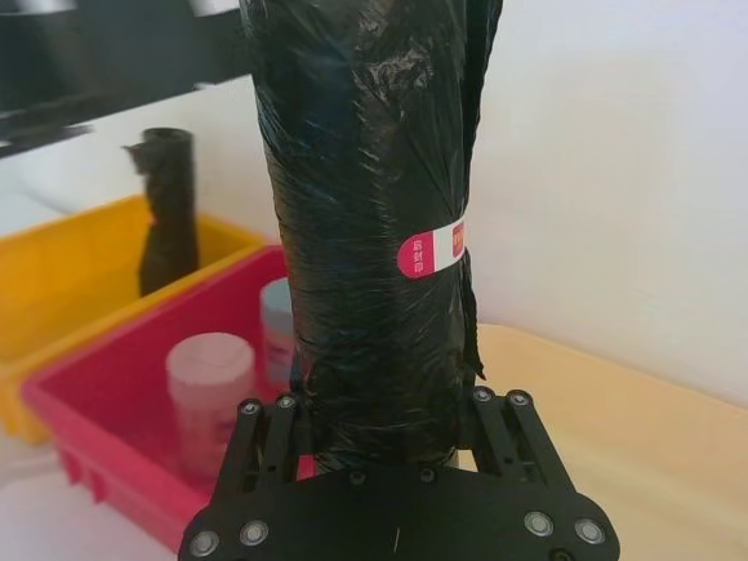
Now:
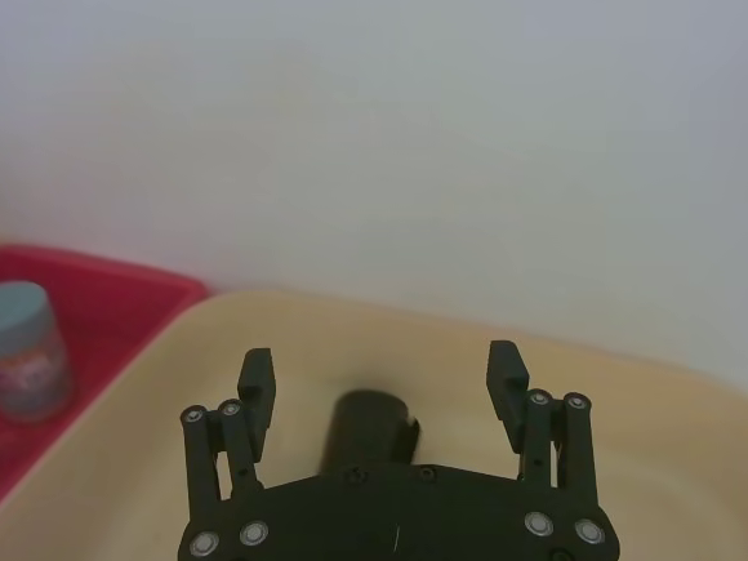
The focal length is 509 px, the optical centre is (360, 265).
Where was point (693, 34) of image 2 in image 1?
out of view
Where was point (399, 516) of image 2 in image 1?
on the gripper
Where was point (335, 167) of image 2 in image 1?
[600, 224]
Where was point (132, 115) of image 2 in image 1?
hidden
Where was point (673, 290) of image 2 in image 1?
out of view
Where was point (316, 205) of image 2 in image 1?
[570, 255]
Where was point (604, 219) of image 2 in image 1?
out of view
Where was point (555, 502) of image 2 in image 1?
on the gripper
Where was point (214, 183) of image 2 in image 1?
[476, 223]
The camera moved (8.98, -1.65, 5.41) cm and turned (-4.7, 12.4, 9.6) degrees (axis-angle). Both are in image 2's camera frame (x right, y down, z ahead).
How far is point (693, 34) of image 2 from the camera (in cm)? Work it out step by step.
Same point in image 1: out of view, so can't triangulate
Depth ≈ 21.7 cm
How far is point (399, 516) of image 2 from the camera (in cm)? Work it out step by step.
Same point in image 1: it moves with the camera, so can't triangulate
Depth ≈ 10.7 cm
